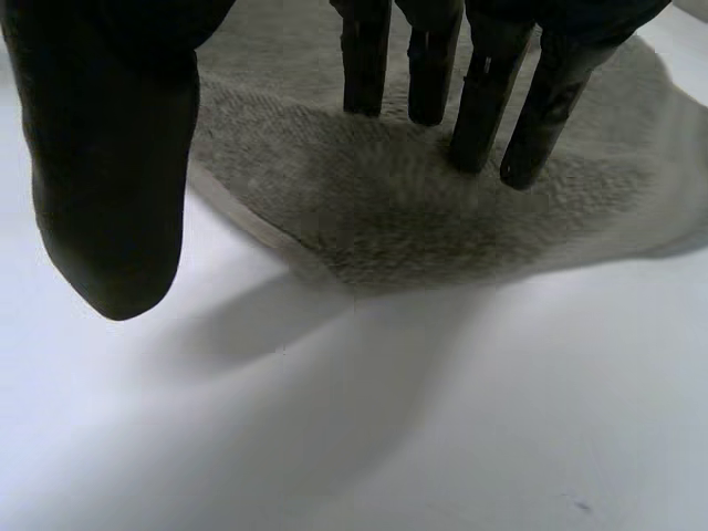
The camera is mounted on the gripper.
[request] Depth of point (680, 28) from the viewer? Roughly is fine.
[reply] 56 centimetres
